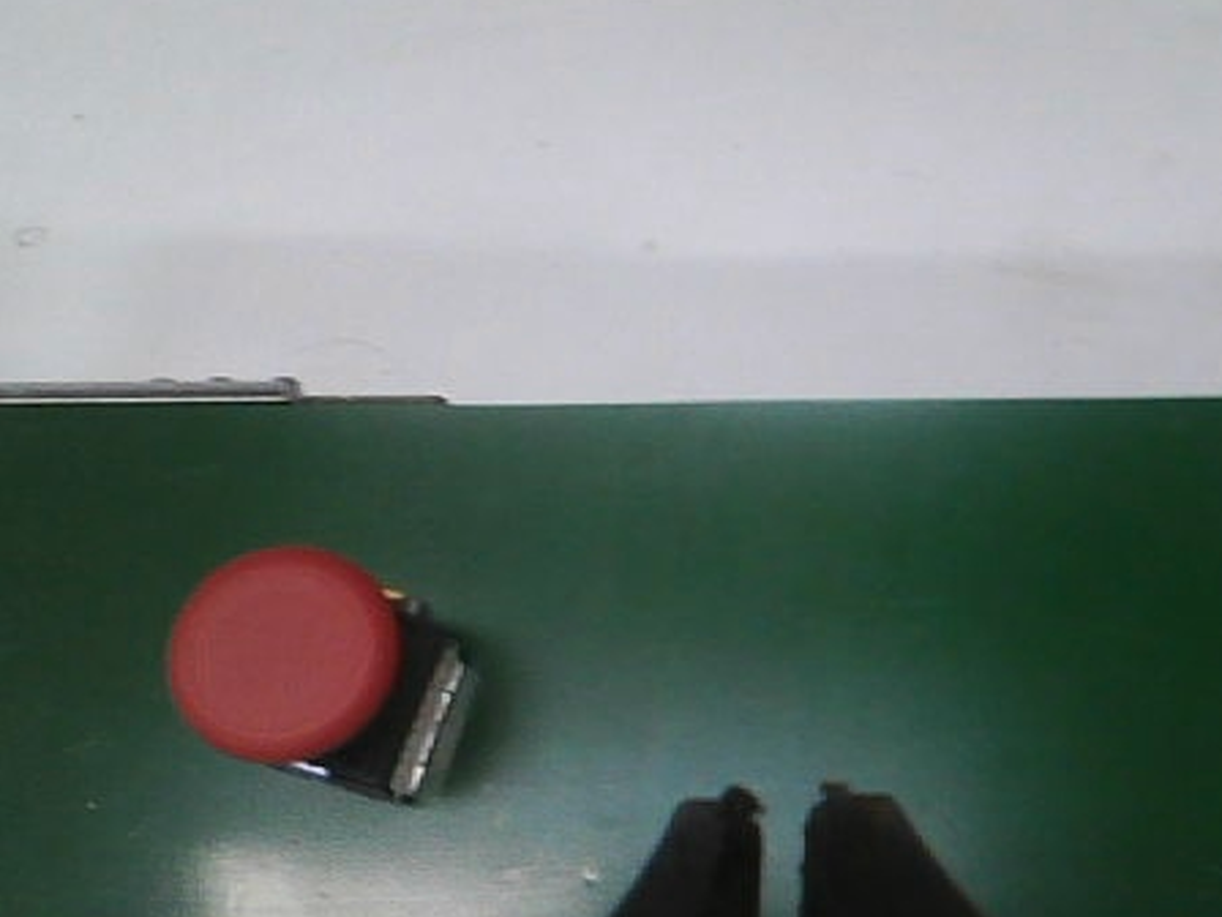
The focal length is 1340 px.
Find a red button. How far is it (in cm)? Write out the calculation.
Pixel: (282, 664)
Edge pixels: (266, 549), (301, 756)
Apparent span = sqrt((301 - 266)**2 + (756 - 549)**2) = 210 px
True span ~ 4.0 cm
Distance = focal length * true span / apparent span = 1340 * 4.0 / 210 = 25.5 cm
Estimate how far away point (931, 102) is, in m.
0.42
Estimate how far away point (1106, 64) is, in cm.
43.2
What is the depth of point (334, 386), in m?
0.39
